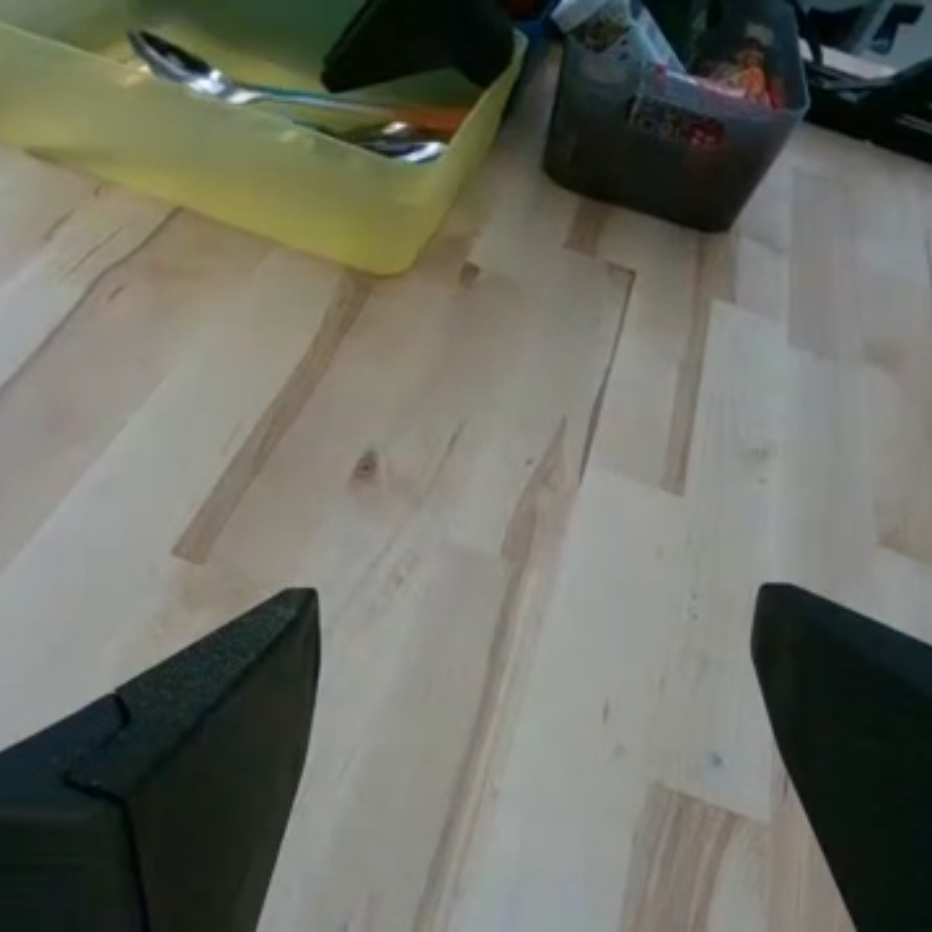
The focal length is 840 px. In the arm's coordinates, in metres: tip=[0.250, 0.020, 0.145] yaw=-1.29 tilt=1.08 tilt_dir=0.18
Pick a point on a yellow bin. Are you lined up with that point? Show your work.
Yellow bin: at (76, 104)
Where the gripper would land, going straight down: (392, 924)
Offset right in the image ~ -0.175 m
Offset up in the image ~ 0.327 m
Image right, in the arm's axes = (cos(yaw), sin(yaw)) = (cos(-1.29), sin(-1.29)) = (0.277, -0.961)
Image up, in the arm's axes = (-sin(yaw), cos(yaw)) = (0.961, 0.277)
Move = offset right * image right + offset up * image up = -0.175 * (0.277, -0.961) + 0.327 * (0.961, 0.277) = (0.266, 0.259) m
New position = tip + move = (0.250, 0.020) + (0.266, 0.259) = (0.516, 0.279) m
Distance to move = sqrt(0.266**2 + 0.259**2) = 0.371 m
Lined up (within 0.02 m)? 0.371 >= 0.02, so no
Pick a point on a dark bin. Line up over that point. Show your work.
Dark bin: at (679, 179)
Where the gripper would land, going straight down: (392, 924)
Offset right in the image ~ 0.138 m
Offset up in the image ~ 0.388 m
Image right, in the arm's axes = (cos(yaw), sin(yaw)) = (cos(-1.29), sin(-1.29)) = (0.277, -0.961)
Image up, in the arm's axes = (-sin(yaw), cos(yaw)) = (0.961, 0.277)
Move = offset right * image right + offset up * image up = 0.138 * (0.277, -0.961) + 0.388 * (0.961, 0.277) = (0.411, -0.025) m
New position = tip + move = (0.250, 0.020) + (0.411, -0.025) = (0.661, -0.005) m
Distance to move = sqrt(0.411**2 + (-0.025)**2) = 0.412 m
Lined up to begin with (within 0.02 m)? 0.412 >= 0.02, so no
